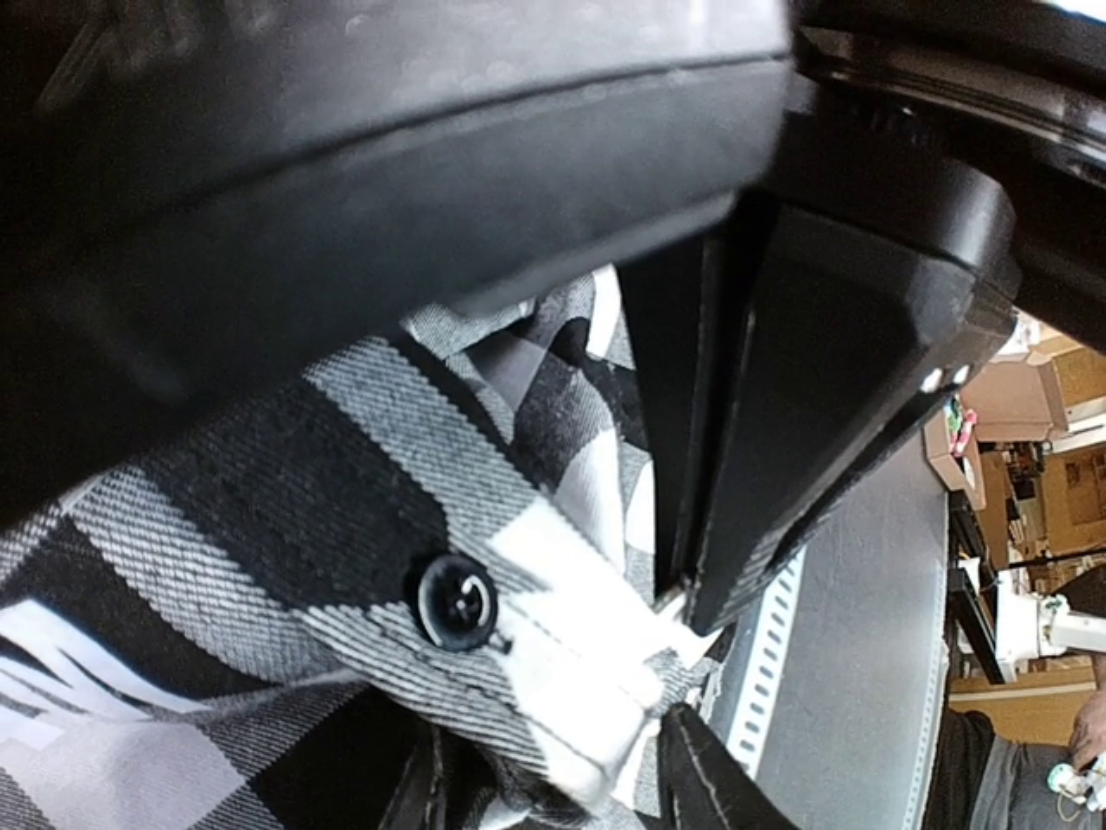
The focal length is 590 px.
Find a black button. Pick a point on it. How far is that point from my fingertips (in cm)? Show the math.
Where the fingertips would meet: pixel (552, 732), depth ≈ 9.2 cm
Black button: pixel (458, 604), depth ≈ 7.3 cm
Ahead = object depth − fingertip depth = 7.3 − 9.2 = -1.9 cm
Right of the fingertips ≈ -1.3 cm
Down from the fingertips ≈ -3.0 cm
Total distance = √(ahead² + right² + down²) = √((-1.9)² + (-1.3)² + (-3.0)²) = 3.8 cm
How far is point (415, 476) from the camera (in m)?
0.078
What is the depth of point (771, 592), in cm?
31.1
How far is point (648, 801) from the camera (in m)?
0.201
